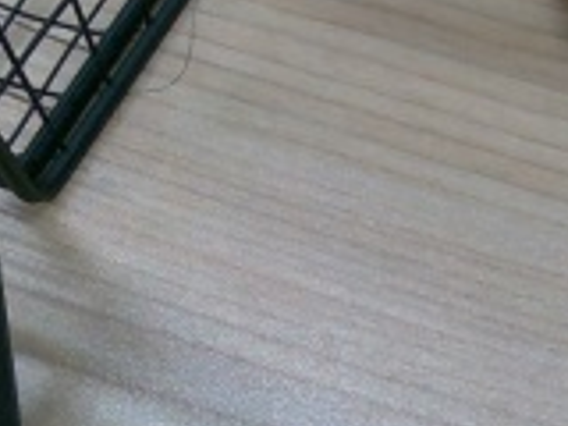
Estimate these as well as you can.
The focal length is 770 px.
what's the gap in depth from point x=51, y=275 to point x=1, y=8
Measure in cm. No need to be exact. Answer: 2 centimetres
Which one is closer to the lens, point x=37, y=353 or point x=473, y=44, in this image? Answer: Point x=37, y=353
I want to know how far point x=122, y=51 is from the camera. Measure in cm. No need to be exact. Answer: 12 centimetres
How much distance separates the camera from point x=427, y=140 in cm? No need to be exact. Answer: 11 centimetres
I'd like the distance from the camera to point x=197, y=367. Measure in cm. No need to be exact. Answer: 10 centimetres
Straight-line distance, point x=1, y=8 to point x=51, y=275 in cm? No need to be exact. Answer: 5 centimetres
